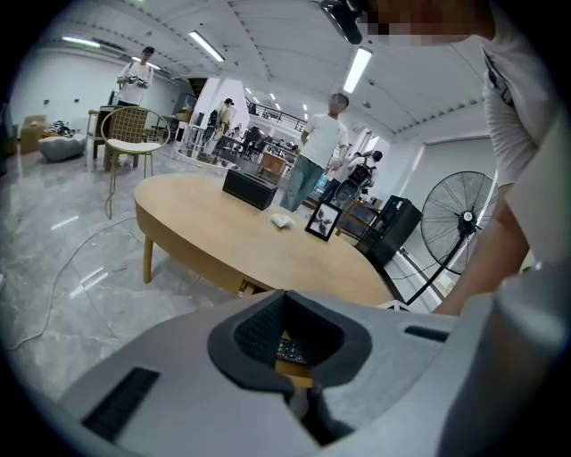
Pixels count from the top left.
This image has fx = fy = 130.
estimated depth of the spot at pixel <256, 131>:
3.96 m
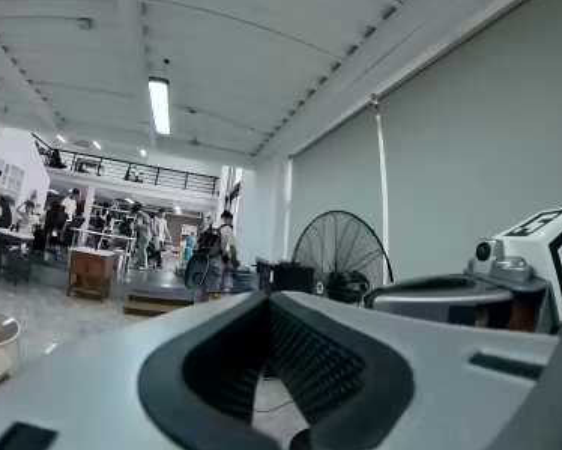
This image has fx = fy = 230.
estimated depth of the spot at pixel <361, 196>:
2.00 m
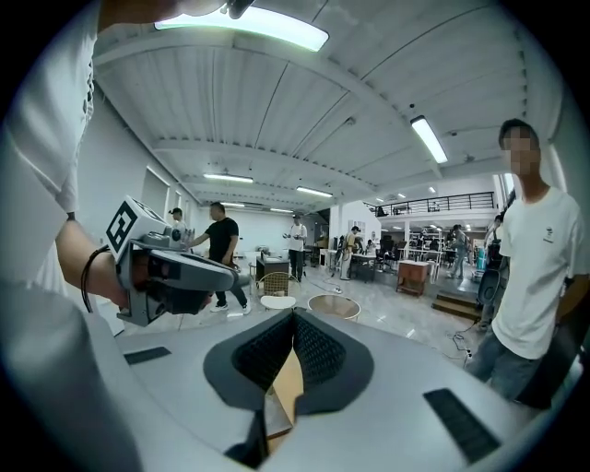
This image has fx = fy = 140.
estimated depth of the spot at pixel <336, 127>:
1.70 m
